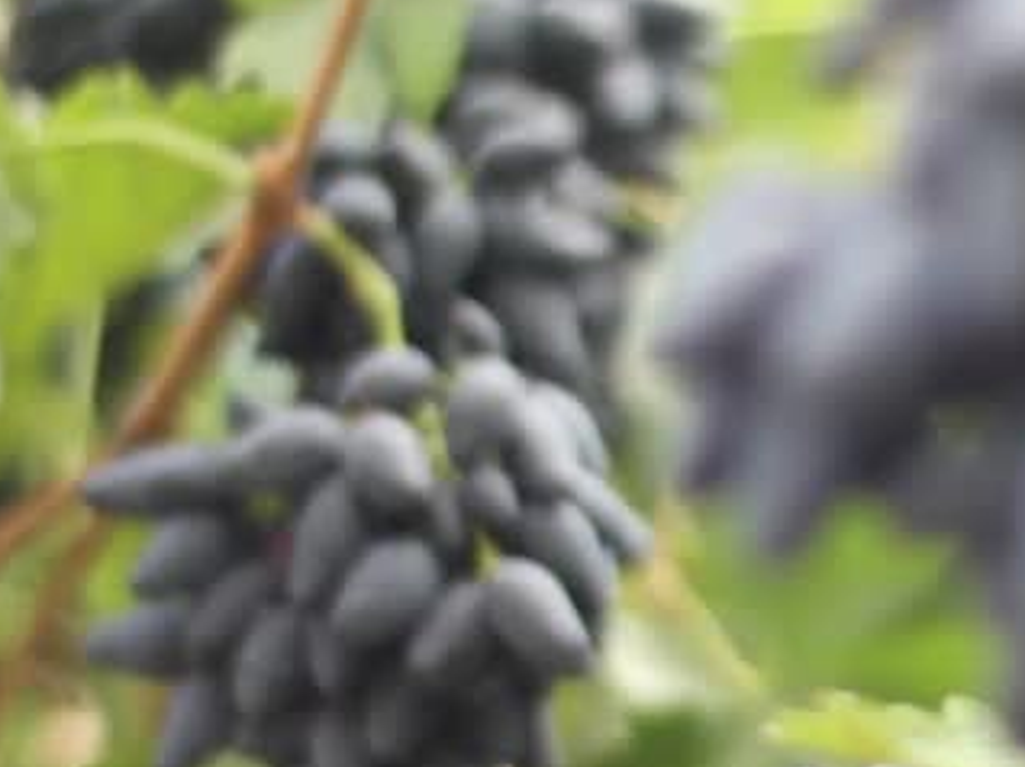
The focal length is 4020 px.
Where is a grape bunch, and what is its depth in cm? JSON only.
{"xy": [375, 594], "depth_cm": 89.5}
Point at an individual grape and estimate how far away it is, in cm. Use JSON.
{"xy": [162, 481], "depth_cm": 94.5}
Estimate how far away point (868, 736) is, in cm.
69.6
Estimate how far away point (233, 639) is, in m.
0.942
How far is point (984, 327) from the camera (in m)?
0.535
